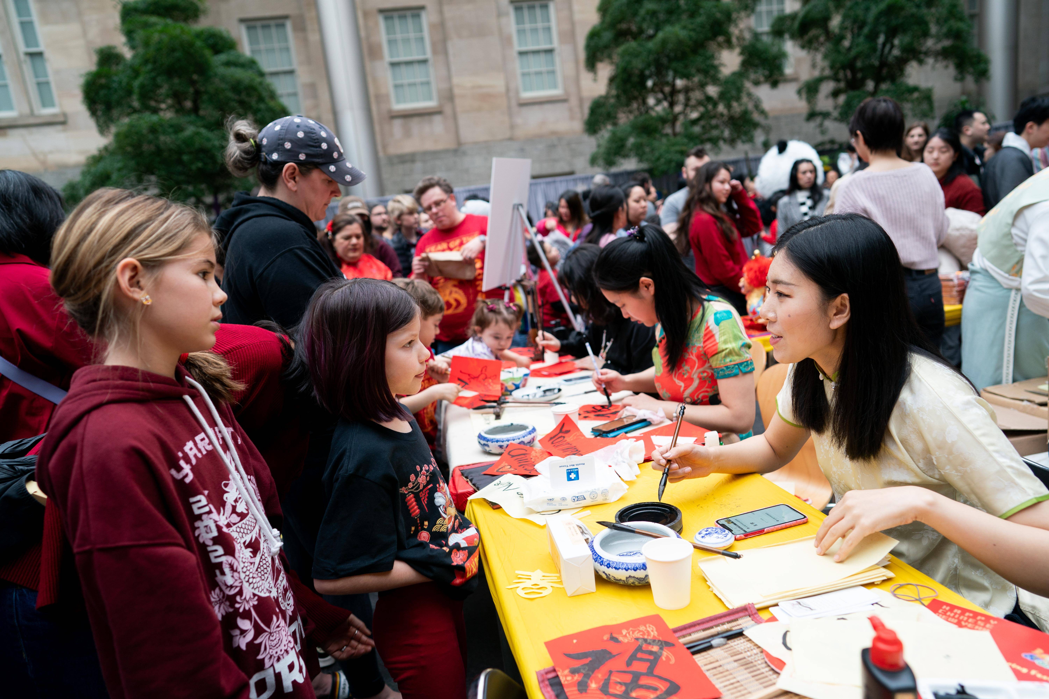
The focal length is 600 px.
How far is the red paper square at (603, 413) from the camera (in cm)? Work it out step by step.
Edges: (578, 410), (621, 410)
Actual span ≈ 18.1 cm
Span in pixels = 621 - 578 = 43 px
Depth = focal length * actual span / span in pixels = 600 * 18.1 / 43 = 252.6 cm
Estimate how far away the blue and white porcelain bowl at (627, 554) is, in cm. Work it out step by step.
Edges: (592, 539), (679, 538)
Actual span ≈ 18.8 cm
Span in pixels = sqrt((679 - 592)^2 + (539 - 538)^2) = 87 px
Depth = focal length * actual span / span in pixels = 600 * 18.8 / 87 = 129.7 cm
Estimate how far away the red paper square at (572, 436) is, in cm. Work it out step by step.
Edges: (538, 440), (617, 440)
Actual span ≈ 27.7 cm
Span in pixels = 617 - 538 = 79 px
Depth = focal length * actual span / span in pixels = 600 * 27.7 / 79 = 210.4 cm
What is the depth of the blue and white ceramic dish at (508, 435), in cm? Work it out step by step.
Edges: (478, 442), (536, 432)
Actual span ≈ 21.9 cm
Span in pixels = sqrt((536 - 478)^2 + (442 - 432)^2) = 59 px
Depth = focal length * actual span / span in pixels = 600 * 21.9 / 59 = 222.7 cm
